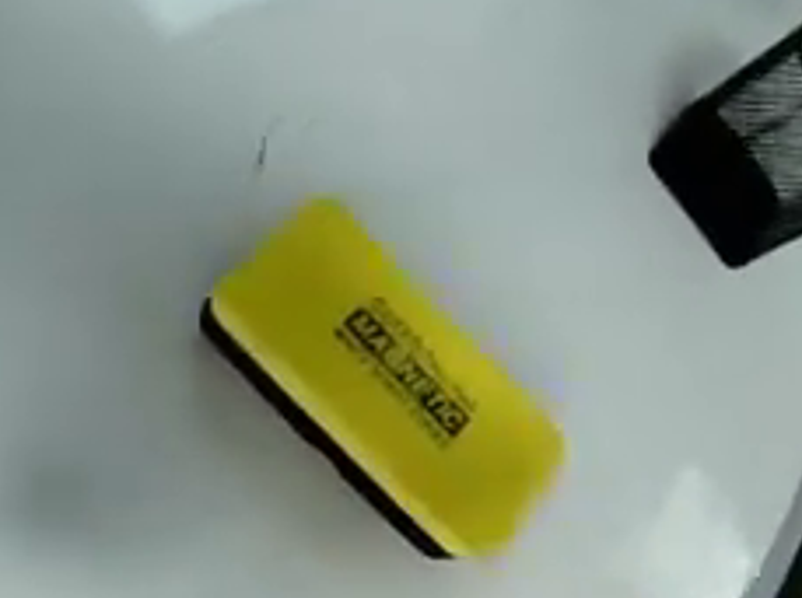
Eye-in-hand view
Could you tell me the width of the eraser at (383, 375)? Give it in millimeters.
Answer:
Maybe 53 mm.
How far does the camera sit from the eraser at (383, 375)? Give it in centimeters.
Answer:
Around 20.2 cm.
